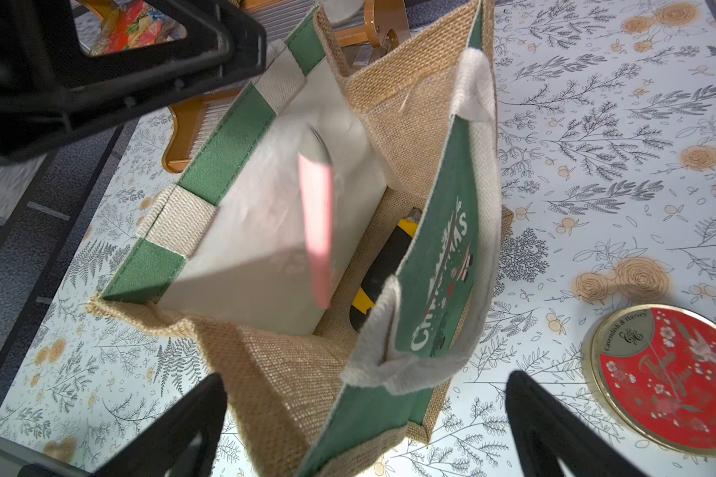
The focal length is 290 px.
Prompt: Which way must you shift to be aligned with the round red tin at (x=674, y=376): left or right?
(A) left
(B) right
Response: (B) right

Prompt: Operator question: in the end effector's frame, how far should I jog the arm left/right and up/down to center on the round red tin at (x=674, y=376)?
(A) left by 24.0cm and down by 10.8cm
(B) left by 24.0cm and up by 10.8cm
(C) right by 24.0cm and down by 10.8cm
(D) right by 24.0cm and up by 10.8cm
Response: (C) right by 24.0cm and down by 10.8cm

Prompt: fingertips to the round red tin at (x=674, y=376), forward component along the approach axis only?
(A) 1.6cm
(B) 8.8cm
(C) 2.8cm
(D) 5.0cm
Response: (B) 8.8cm

